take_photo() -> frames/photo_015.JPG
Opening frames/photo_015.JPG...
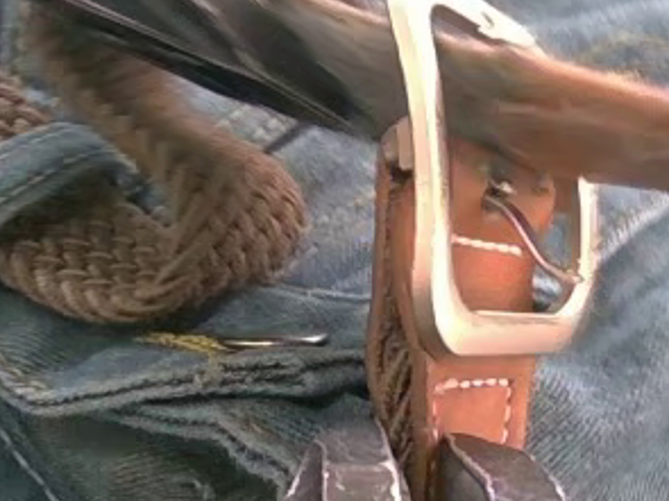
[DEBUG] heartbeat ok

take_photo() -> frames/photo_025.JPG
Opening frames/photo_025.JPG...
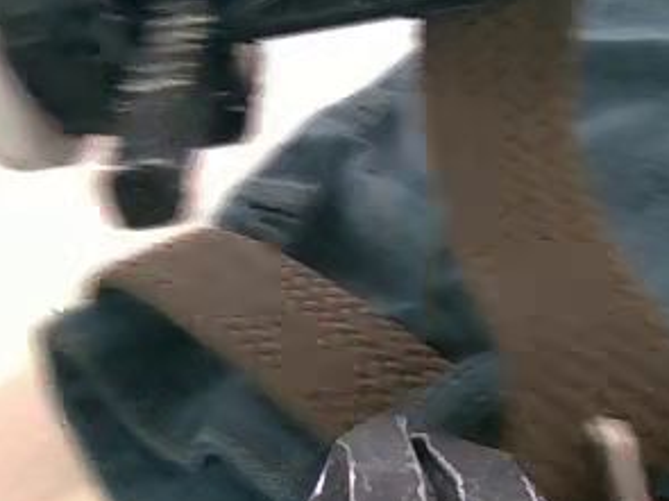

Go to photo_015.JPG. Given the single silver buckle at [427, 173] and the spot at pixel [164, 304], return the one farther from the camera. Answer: Given the single silver buckle at [427, 173] and the spot at pixel [164, 304], the farther one from the lens is the spot at pixel [164, 304].
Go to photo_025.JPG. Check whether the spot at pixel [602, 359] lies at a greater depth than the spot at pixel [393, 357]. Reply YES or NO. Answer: NO
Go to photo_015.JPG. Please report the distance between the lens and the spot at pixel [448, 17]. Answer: Seen from the camera, the spot at pixel [448, 17] lies at a depth of 9.9 cm.
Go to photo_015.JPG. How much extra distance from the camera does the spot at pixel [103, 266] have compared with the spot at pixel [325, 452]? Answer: Relative to the camera, the spot at pixel [103, 266] is deeper than the spot at pixel [325, 452] by 5.2 cm.
